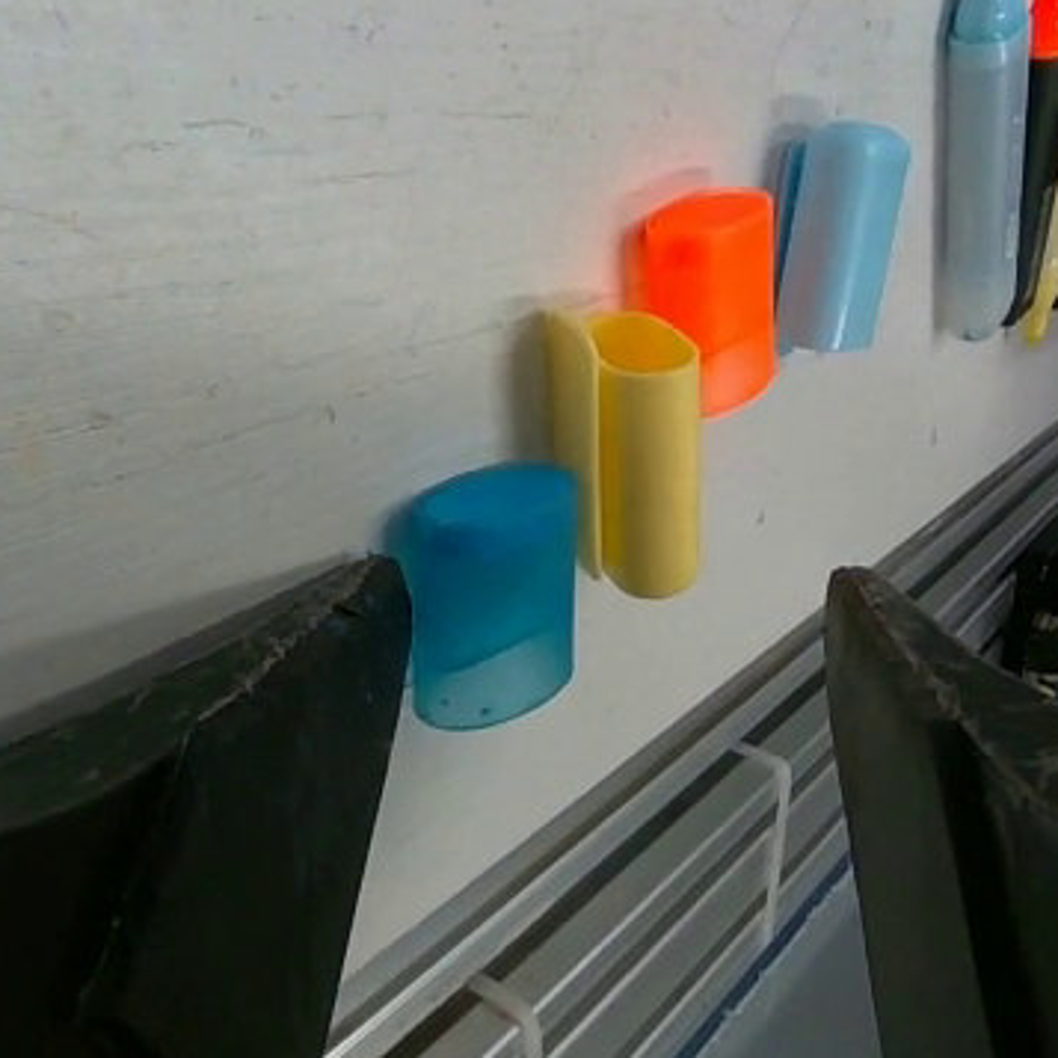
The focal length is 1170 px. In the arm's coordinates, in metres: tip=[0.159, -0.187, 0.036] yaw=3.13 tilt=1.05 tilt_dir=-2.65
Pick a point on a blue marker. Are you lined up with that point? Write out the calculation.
Blue marker: pixel (991, 10)
Spot straight below the gripper: (532, 561)
Offset right in the image ≈ 0.159 m
Offset up in the image ≈ 0.058 m
Image right, in the arm's axes = (cos(yaw), sin(yaw)) = (cos(3.13), sin(3.13)) = (-1.000, 0.012)
Image up, in the arm's axes = (-sin(yaw), cos(yaw)) = (-0.012, -1.000)
Move = offset right · image right + offset up · image up = 0.159 · (-1.000, 0.012) + 0.058 · (-0.012, -1.000) = (-0.160, -0.056) m
Target = tip + move = (0.159, -0.187) + (-0.160, -0.056) = (-0.001, -0.243) m
Length of the move = √((-0.160)² + (-0.056)²) = 0.170 m
Lined up (within 0.02 m)? 0.170 ≥ 0.02, so no
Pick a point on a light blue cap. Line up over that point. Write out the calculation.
Light blue cap: pixel (854, 167)
Spot straight below the gripper: (532, 561)
Offset right in the image ≈ 0.087 m
Offset up in the image ≈ 0.037 m
Image right, in the arm's axes = (cos(yaw), sin(yaw)) = (cos(3.13), sin(3.13)) = (-1.000, 0.012)
Image up, in the arm's axes = (-sin(yaw), cos(yaw)) = (-0.012, -1.000)
Move = offset right · image right + offset up · image up = 0.087 · (-1.000, 0.012) + 0.037 · (-0.012, -1.000) = (-0.087, -0.036) m
Target = tip + move = (0.159, -0.187) + (-0.087, -0.036) = (0.072, -0.223) m
Length of the move = √((-0.087)² + (-0.036)²) = 0.094 m
Lined up to begin with (within 0.02 m)? 0.094 ≥ 0.02, so no
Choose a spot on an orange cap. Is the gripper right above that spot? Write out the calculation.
Orange cap: pixel (709, 262)
Spot straight below the gripper: (532, 561)
Offset right in the image ≈ 0.046 m
Offset up in the image ≈ 0.030 m
Image right, in the arm's axes = (cos(yaw), sin(yaw)) = (cos(3.13), sin(3.13)) = (-1.000, 0.012)
Image up, in the arm's axes = (-sin(yaw), cos(yaw)) = (-0.012, -1.000)
Move = offset right · image right + offset up · image up = 0.046 · (-1.000, 0.012) + 0.030 · (-0.012, -1.000) = (-0.046, -0.029) m
Target = tip + move = (0.159, -0.187) + (-0.046, -0.029) = (0.113, -0.216) m
Length of the move = √((-0.046)² + (-0.029)²) = 0.054 m
Lined up (within 0.02 m)? 0.054 ≥ 0.02, so no
